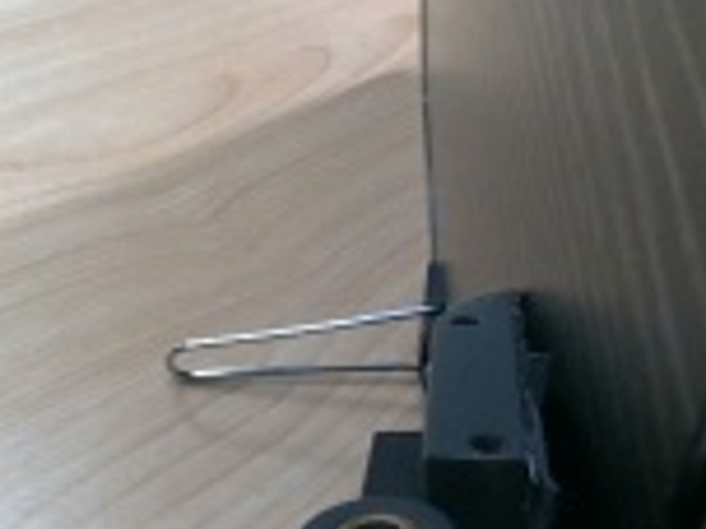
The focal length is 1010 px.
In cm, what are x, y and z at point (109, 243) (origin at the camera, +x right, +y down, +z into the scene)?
(-6.7, -0.5, 29.7)

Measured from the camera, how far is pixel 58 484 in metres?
0.24

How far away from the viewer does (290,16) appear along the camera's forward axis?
1.275 feet

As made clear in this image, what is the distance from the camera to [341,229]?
325 millimetres

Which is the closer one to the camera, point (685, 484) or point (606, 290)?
point (685, 484)

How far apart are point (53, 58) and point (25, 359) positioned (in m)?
0.12

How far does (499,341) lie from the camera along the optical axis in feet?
0.33

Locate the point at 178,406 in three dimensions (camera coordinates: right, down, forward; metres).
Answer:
(-0.044, 0.037, 0.268)

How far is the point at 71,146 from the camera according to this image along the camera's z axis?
1.040ft

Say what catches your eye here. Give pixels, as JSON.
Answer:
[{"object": "black binder clip", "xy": [443, 303]}]

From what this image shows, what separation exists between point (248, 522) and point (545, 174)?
165 millimetres

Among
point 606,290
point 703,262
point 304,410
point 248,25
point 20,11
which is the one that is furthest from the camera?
point 248,25

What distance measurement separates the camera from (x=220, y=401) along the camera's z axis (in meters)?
0.27

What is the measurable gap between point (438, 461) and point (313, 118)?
28.4cm

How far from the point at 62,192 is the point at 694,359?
0.27m

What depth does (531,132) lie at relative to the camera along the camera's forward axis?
0.13 m

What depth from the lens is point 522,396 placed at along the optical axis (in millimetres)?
89

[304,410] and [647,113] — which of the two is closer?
[647,113]
